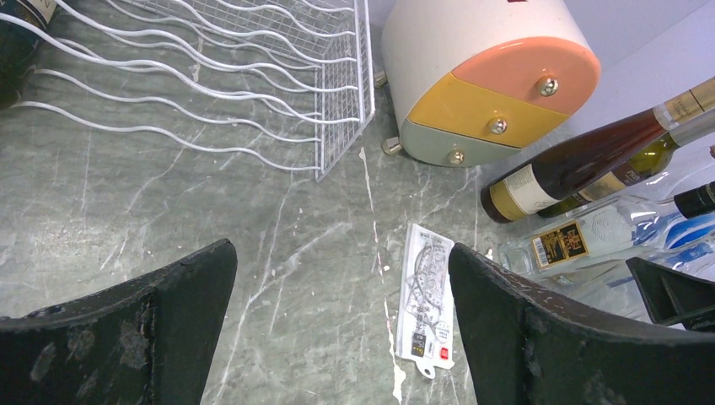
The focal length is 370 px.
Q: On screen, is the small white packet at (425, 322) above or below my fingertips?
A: below
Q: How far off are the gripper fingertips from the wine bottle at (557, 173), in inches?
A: 17.6 inches
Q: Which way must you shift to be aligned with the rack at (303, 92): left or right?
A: left
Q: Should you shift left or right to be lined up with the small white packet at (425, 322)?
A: right
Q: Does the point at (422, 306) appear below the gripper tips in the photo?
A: yes
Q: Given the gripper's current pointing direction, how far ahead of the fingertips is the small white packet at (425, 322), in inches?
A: 3.6 inches
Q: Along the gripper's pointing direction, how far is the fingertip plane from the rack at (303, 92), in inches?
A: 14.1 inches
